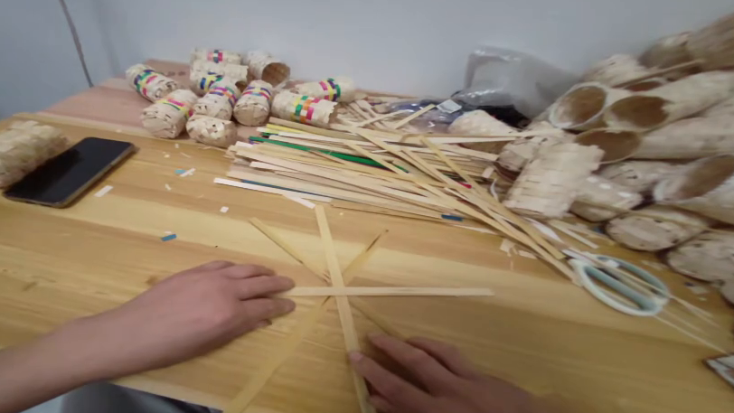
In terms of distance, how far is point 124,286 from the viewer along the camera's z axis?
0.684 ft

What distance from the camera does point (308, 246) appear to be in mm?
310

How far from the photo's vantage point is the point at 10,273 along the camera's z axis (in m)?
0.18

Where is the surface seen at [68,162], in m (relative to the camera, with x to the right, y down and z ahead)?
(-0.414, -0.086, 0.307)

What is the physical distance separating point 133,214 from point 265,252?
0.17m

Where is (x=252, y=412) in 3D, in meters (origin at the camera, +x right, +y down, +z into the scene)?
(-0.081, 0.198, 0.181)

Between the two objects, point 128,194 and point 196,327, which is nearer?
point 196,327

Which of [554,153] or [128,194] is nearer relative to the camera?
[128,194]

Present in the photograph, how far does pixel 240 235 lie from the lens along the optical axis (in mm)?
294

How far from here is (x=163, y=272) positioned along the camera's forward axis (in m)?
0.23

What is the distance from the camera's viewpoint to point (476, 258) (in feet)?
1.24

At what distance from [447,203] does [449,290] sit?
5.80 inches

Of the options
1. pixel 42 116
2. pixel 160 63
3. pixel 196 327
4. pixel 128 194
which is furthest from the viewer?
pixel 160 63

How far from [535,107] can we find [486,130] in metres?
0.17

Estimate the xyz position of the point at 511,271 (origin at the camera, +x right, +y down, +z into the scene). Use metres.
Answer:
(0.153, 0.099, 0.378)

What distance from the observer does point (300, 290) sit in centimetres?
26.7

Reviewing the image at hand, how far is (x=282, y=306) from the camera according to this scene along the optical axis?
0.732ft

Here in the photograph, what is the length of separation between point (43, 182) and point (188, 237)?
0.833 ft

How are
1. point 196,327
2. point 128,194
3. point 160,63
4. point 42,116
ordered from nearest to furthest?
point 196,327, point 128,194, point 42,116, point 160,63

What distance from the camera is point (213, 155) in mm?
393

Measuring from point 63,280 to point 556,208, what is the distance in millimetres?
539

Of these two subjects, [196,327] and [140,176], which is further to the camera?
[140,176]

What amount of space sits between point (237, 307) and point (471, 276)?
260 millimetres
